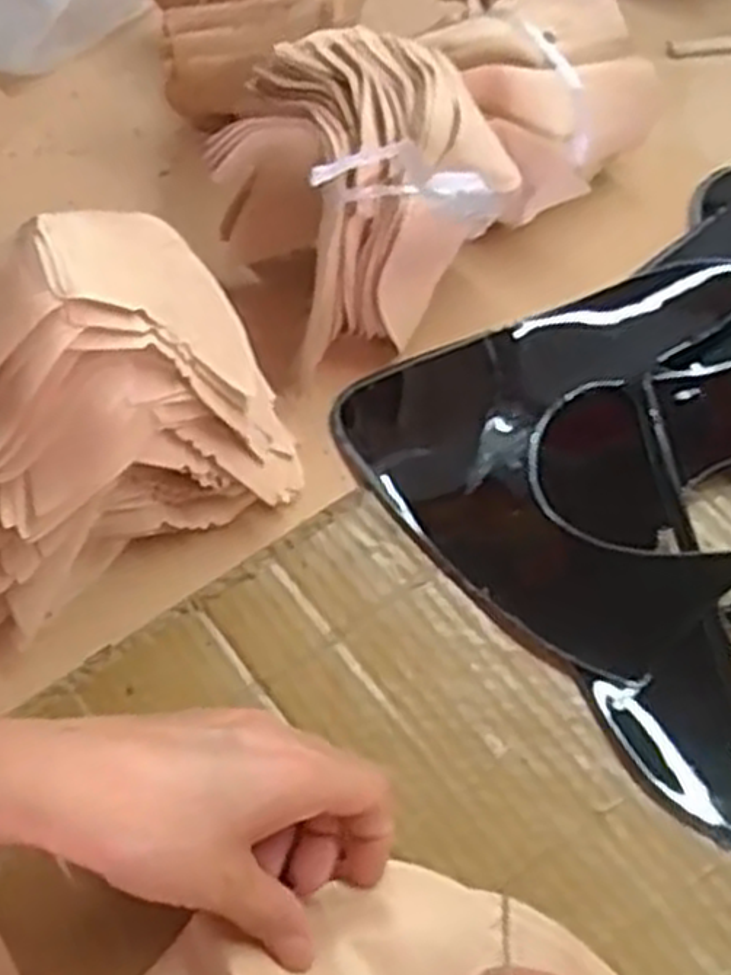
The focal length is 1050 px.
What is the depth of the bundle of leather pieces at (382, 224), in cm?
48.2
